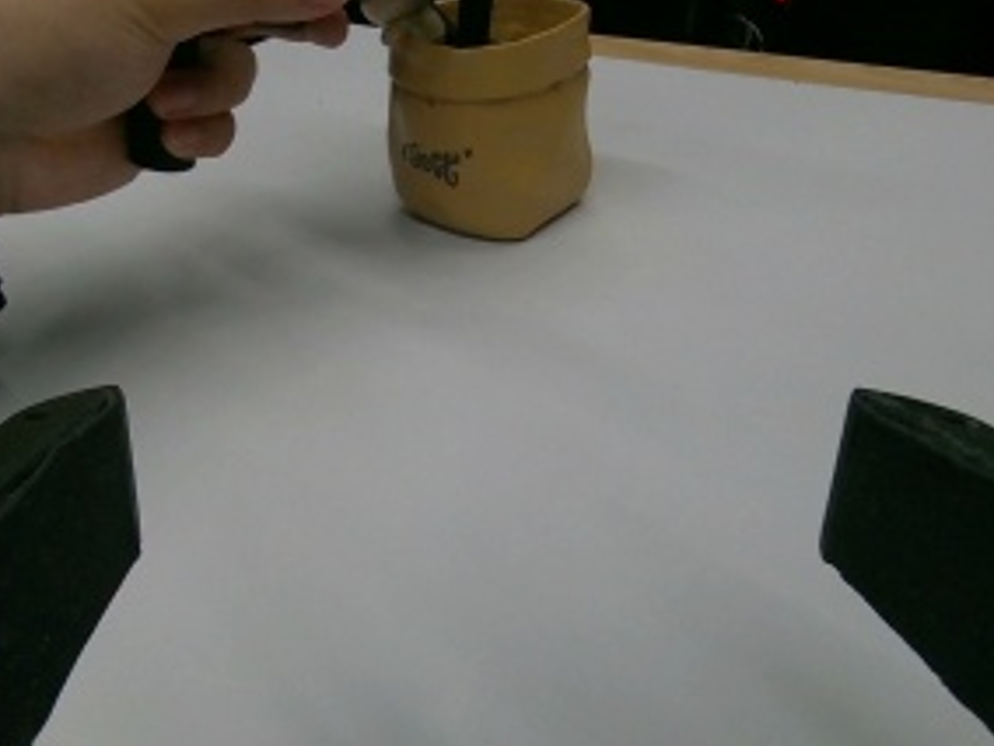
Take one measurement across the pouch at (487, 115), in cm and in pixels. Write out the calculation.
Real size ≈ 7.7 cm
Opposite edges: (390, 115), (586, 115)
Size in pixels = 586 - 390 = 196 px
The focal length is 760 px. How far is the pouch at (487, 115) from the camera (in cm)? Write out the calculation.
Distance from the camera = focal length × real size / size in pixels = 760 × 7.7 / 196 = 29.9 cm
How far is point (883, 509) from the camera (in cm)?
8.3
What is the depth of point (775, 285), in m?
0.259
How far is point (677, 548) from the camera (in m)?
0.182
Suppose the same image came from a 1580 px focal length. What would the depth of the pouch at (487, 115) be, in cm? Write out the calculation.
Distance from the camera = focal length × real size / size in pixels = 1580 × 7.7 / 196 = 62.1 cm
